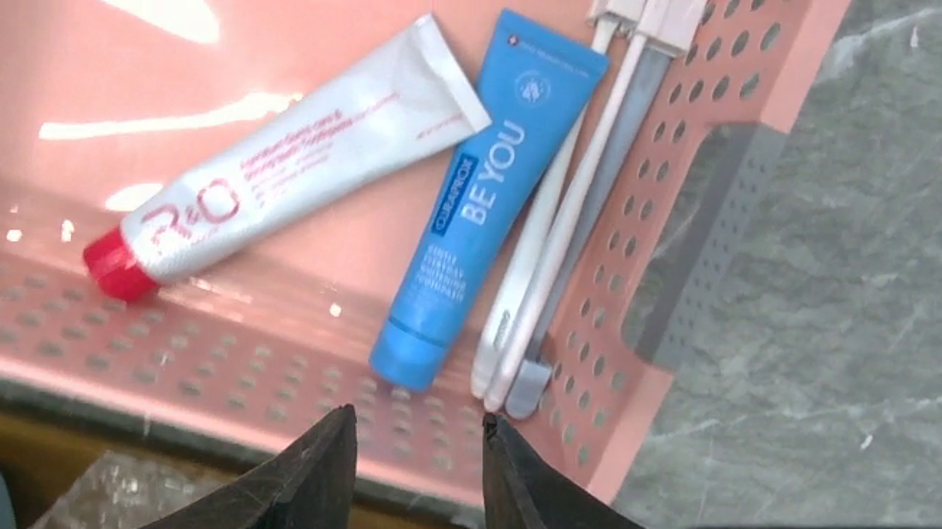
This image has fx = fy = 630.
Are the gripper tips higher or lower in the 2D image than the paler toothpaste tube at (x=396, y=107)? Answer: Lower
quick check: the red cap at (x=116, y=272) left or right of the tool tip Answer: Left
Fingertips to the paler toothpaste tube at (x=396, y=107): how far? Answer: Roughly 13.7 cm
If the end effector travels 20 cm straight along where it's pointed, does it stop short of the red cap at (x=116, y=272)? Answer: No
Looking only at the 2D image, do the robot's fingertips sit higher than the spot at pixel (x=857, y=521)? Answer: Yes
